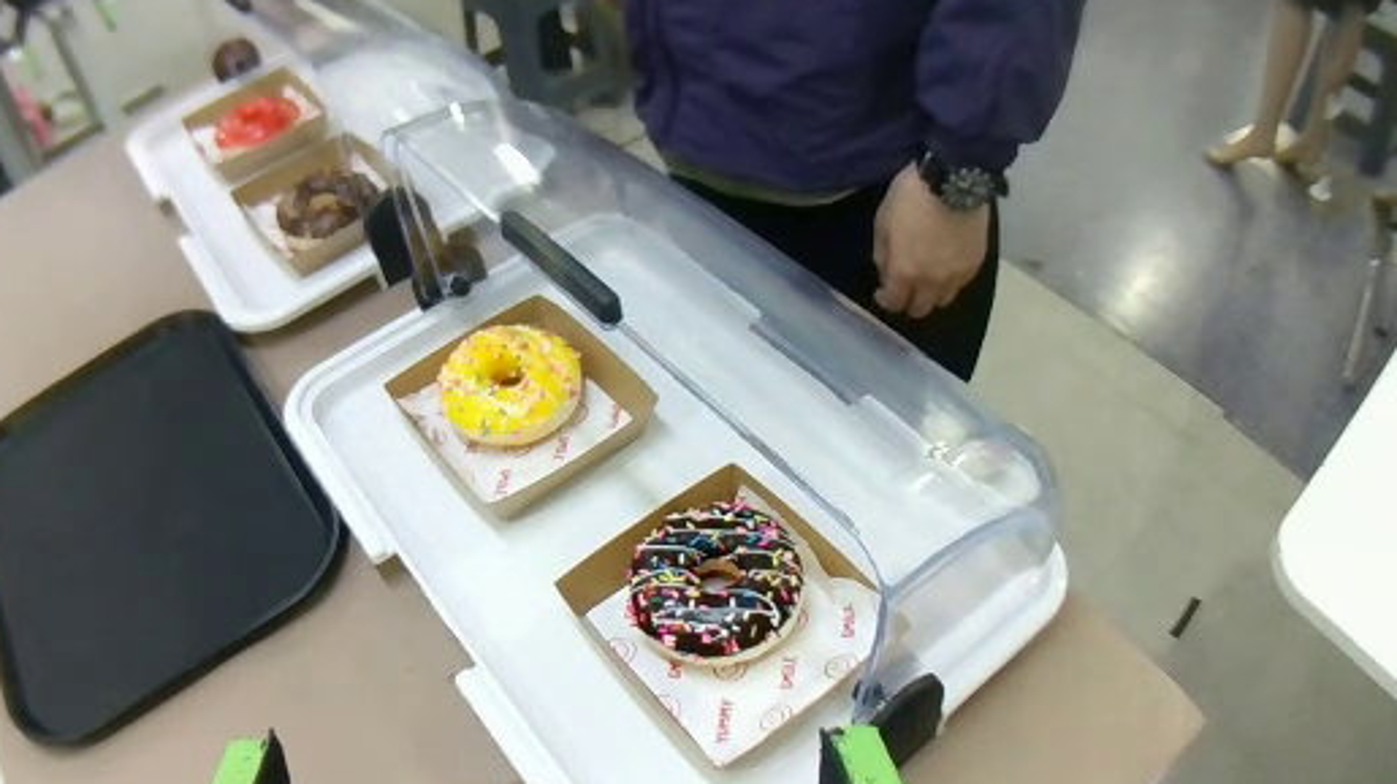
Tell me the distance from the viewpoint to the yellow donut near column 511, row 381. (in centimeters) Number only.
64.2
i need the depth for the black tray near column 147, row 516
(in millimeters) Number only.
643
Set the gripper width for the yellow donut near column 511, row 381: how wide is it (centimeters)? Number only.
9.3
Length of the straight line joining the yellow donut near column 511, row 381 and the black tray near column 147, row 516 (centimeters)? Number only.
28.0
